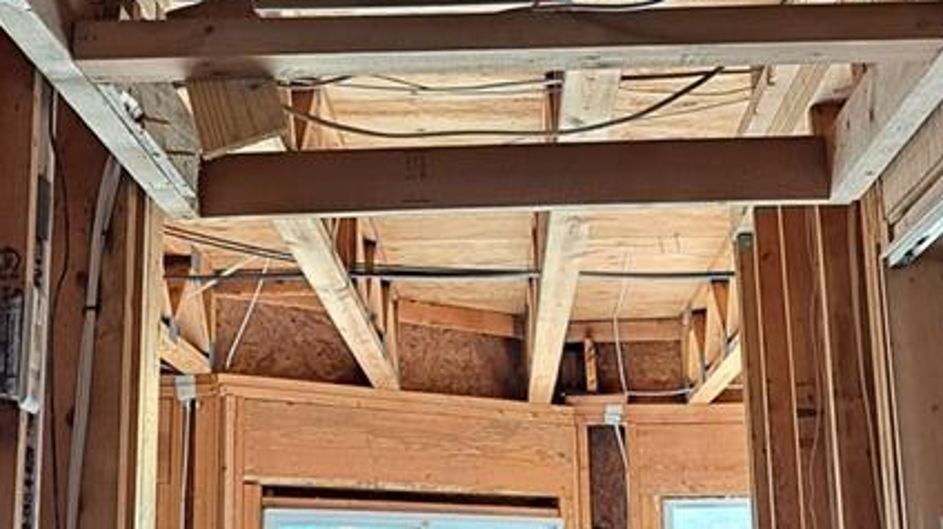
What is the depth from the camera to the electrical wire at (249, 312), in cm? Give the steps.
Edges: (252, 266), (234, 374)
Physical span across the line of sight ≈ 38.0 cm
Span in pixels = sqrt((252 - 234)^2 + (374 - 266)^2) = 109 px
Focal length ≈ 1850 px
Depth = focal length * physical span / span in pixels = 1850 * 38.0 / 109 = 645.0 cm
